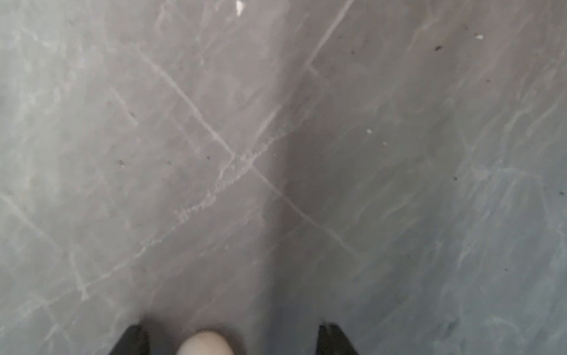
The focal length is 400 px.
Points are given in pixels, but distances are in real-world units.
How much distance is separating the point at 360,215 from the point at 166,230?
5.3cm

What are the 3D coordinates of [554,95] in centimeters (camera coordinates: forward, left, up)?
(13.1, -8.2, 2.5)

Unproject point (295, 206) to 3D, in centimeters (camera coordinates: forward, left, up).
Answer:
(10.8, -0.2, -0.7)

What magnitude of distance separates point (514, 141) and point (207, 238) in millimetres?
96

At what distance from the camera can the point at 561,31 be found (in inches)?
4.96

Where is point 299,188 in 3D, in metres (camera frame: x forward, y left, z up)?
(0.107, -0.003, -0.002)

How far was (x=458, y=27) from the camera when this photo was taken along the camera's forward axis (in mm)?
112

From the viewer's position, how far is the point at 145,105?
0.087 m

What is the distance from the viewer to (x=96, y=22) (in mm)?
79

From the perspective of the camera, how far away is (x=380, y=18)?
10.3cm

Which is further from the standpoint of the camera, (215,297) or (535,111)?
(535,111)

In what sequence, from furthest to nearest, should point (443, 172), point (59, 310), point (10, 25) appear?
point (443, 172), point (59, 310), point (10, 25)

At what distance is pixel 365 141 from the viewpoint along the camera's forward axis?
0.364 ft

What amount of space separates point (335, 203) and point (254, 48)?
45mm

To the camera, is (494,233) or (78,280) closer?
(78,280)

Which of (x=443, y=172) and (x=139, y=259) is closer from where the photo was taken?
(x=139, y=259)

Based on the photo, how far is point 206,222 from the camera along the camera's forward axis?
0.101 metres

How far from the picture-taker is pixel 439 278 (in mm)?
133

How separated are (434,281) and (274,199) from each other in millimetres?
59

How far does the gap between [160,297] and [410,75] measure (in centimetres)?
8.5

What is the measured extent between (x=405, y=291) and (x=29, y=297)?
0.334 ft

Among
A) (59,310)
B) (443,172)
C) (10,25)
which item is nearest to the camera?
(10,25)

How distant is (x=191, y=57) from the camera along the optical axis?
3.47 inches
